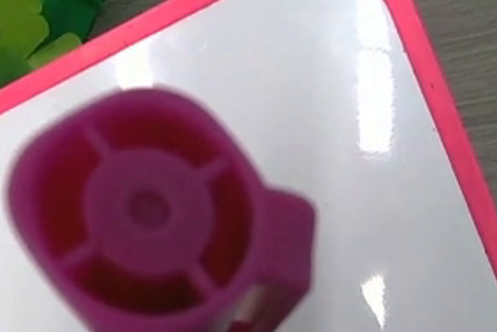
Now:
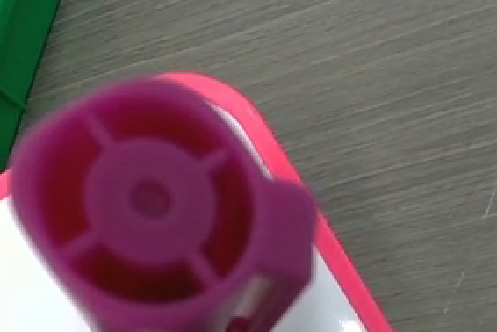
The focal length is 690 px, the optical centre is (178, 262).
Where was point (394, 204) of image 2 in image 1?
[481, 136]
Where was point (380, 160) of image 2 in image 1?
[470, 91]
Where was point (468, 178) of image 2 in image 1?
out of view
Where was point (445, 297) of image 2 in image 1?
out of view
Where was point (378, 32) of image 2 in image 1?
out of view
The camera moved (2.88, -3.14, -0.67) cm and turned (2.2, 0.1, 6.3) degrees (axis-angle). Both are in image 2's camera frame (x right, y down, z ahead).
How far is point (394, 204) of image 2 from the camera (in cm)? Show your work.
Same point in image 1: (481, 136)
Lens distortion: small
Without the rotation = (481, 136) rotated by (-2.2, -0.1, -6.3) degrees = (463, 131)
Shift in y = 131 − 204 = -73 px
Pixels from centre = 131 − 262 = -131 px
Depth = (focal length × move down − pixels from centre × move ahead) ÷ shift = (690 × (-3.14) − (-131) × (-0.67)) ÷ (-73) = (-2166.6 − 87.77) ÷ (-73) = -2254.37 ÷ (-73) = 30.9 cm
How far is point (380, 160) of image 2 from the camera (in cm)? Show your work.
Same point in image 1: (470, 91)
Lens distortion: small
Without the rotation = (470, 91) rotated by (-2.2, -0.1, -6.3) degrees = (447, 88)
Shift in y = 88 − 160 = -72 px
Pixels from centre = 88 − 262 = -174 px
Depth = (focal length × move down − pixels from centre × move ahead) ÷ shift = (690 × (-3.14) − (-174) × (-0.67)) ÷ (-72) = (-2166.6 − 116.58) ÷ (-72) = -2283.18 ÷ (-72) = 31.7 cm
